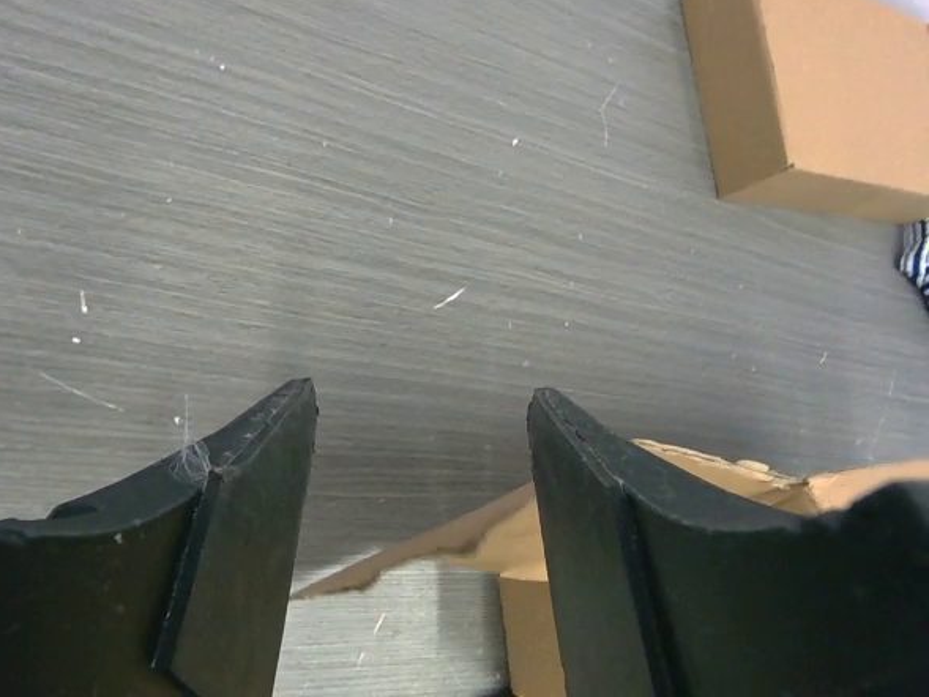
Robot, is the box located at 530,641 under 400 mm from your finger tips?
yes
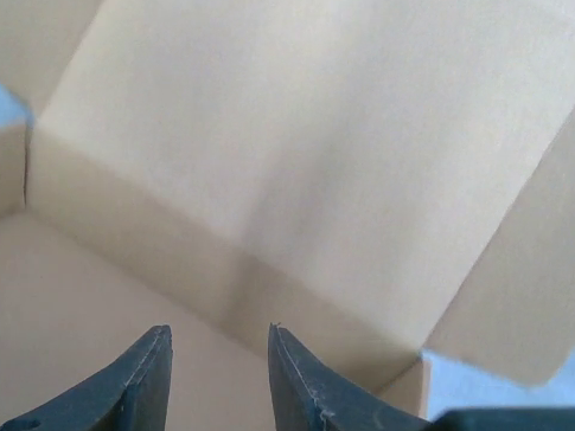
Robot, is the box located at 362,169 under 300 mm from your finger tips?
yes
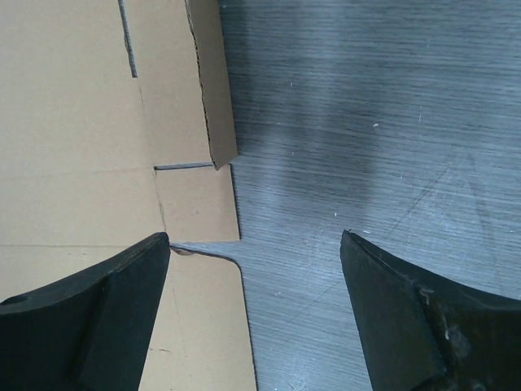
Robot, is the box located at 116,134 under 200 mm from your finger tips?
yes
